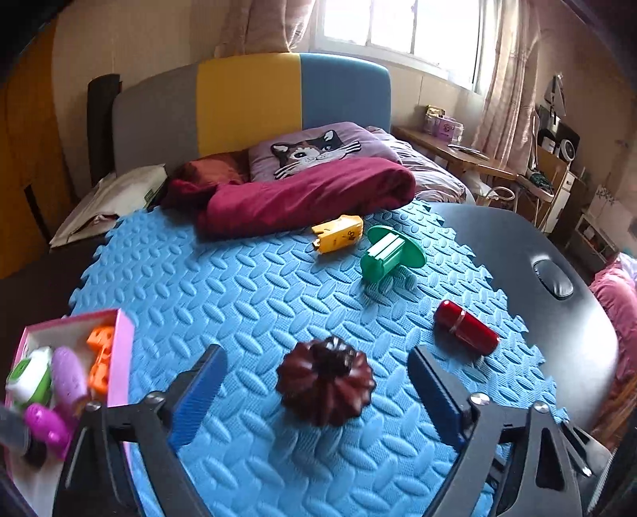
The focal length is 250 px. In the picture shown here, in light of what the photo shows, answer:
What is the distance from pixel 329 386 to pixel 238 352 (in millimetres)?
89

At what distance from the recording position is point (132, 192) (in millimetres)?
448

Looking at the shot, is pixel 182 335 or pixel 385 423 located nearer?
pixel 385 423

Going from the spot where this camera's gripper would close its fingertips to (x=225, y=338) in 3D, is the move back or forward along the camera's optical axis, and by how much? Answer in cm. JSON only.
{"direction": "forward", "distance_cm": 6.3}

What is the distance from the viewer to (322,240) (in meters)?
0.262

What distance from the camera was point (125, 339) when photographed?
0.527ft

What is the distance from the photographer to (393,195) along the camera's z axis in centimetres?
33.0

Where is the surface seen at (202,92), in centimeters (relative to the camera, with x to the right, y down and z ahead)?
(-39.6, -64.8, 59.7)

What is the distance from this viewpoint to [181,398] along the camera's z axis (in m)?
0.067

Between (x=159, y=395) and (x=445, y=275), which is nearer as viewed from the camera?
(x=159, y=395)

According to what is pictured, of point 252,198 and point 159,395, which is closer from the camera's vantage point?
point 159,395

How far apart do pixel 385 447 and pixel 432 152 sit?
1090 mm

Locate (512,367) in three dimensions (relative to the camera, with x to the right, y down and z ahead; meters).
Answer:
(0.202, 0.092, 0.178)

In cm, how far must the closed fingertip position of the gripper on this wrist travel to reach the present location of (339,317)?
8.8

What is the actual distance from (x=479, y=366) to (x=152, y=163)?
1.040m

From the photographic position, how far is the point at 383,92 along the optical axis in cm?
74.1

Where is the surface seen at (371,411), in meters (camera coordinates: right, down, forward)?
(0.040, 0.097, 0.156)

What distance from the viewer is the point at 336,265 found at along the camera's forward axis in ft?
0.867

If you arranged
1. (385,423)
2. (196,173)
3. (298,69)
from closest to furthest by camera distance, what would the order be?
(385,423)
(196,173)
(298,69)

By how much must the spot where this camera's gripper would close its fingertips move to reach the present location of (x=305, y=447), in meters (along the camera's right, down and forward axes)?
(-0.007, 0.079, 0.006)

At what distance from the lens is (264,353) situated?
0.611ft

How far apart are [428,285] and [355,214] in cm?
14.5

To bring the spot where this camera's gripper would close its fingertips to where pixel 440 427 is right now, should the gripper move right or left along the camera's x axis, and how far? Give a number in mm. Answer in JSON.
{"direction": "right", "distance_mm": 47}

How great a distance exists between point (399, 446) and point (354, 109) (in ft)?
3.239

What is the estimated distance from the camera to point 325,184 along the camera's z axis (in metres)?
0.314

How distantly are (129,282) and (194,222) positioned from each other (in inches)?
5.13

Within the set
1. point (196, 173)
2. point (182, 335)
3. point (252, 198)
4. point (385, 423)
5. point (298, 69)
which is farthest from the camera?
point (298, 69)
